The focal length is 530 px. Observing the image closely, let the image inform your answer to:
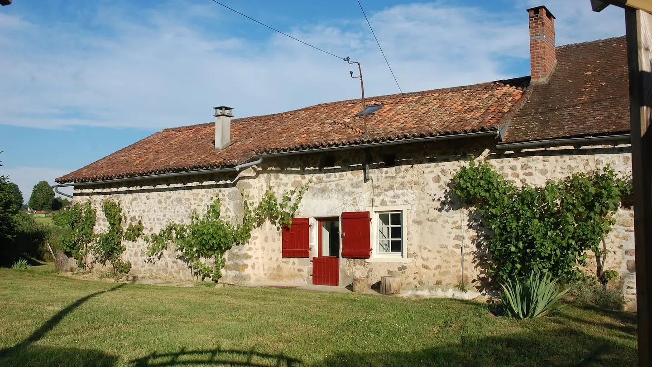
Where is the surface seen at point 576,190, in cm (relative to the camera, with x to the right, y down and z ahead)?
(432, 13, 905)

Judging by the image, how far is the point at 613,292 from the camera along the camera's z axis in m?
8.62

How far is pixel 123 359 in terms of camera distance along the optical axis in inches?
220

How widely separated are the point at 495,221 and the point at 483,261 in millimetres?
887

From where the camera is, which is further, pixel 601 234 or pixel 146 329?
pixel 601 234

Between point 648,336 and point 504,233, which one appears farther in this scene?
point 504,233

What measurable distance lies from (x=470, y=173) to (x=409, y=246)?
202 centimetres

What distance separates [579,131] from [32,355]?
8.83m

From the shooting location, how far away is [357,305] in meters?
8.91

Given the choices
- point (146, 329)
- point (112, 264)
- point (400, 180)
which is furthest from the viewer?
point (112, 264)

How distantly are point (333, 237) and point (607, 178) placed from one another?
19.7 feet

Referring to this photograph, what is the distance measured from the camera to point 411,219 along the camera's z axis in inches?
428

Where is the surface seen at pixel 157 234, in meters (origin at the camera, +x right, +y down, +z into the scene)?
(-4.43, 1.34, 13.86)

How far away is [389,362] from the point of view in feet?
17.9

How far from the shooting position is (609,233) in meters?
8.99

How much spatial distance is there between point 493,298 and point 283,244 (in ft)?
16.4

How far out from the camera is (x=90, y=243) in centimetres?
1551

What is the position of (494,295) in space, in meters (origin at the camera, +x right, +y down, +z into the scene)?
(3.15, 2.09, 9.84)

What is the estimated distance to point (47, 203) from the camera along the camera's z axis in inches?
2547

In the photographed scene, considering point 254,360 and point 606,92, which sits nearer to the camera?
point 254,360

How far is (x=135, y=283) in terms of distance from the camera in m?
13.5

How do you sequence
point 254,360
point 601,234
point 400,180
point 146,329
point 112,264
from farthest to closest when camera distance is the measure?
point 112,264 → point 400,180 → point 601,234 → point 146,329 → point 254,360

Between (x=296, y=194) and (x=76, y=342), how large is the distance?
681 centimetres
